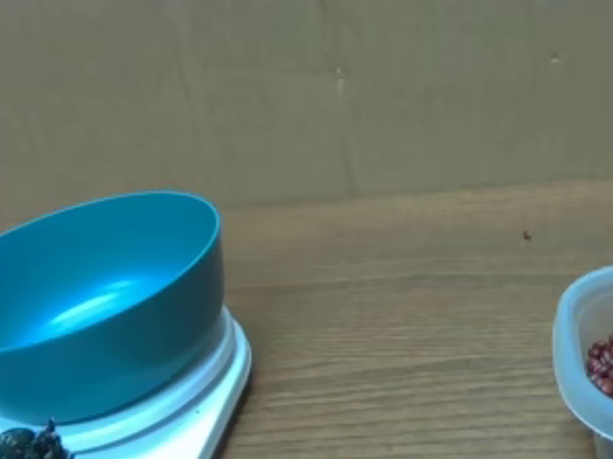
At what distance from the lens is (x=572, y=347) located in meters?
0.273

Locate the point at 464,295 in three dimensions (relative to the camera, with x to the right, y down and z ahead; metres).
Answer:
(0.110, 0.046, 0.457)

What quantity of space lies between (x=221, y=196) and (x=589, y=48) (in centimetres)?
37.4

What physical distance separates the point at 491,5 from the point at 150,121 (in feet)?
1.119

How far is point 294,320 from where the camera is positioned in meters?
0.477

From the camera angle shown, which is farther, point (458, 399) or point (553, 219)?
point (553, 219)

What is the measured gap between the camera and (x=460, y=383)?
1.246 ft

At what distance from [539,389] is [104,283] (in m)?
0.283

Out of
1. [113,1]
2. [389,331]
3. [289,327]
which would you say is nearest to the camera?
[389,331]

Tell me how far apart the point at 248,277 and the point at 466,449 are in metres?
0.262

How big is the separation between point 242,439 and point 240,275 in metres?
0.192

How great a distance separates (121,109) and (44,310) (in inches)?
11.19

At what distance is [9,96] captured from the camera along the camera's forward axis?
71.0cm

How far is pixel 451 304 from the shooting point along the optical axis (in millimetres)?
451

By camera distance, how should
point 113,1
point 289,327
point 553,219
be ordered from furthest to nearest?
point 113,1 > point 553,219 > point 289,327

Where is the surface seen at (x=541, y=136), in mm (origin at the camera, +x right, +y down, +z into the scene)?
(207, -82, 571)

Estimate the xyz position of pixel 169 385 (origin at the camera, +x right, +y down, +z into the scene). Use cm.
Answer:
(-7.1, 8.2, 37.0)

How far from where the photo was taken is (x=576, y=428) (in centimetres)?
32.6

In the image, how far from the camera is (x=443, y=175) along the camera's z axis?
0.614 meters

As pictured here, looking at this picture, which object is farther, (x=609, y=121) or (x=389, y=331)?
(x=609, y=121)

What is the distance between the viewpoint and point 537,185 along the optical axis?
585 millimetres

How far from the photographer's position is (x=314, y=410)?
38.8cm

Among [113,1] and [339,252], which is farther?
[113,1]
